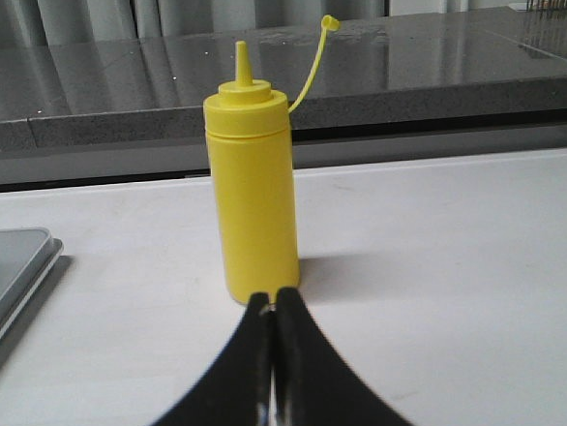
* **which farther point (343, 265) vs point (380, 163):** Point (380, 163)
* **depth excess of point (110, 213) over point (514, 285):** 0.16m
* **camera depth of the scale at (1, 276):** 0.39m
* **point (486, 164) depth value:** 0.59m
* **camera-to-point (457, 351) distance:** 0.34m
